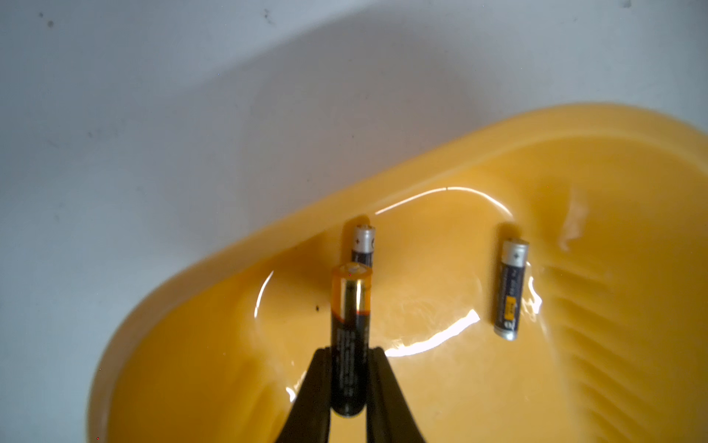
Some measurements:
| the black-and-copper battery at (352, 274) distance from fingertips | 36 mm. |
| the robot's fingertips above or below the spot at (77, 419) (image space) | Above. |
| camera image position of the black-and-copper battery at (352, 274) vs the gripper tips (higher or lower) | Higher. |
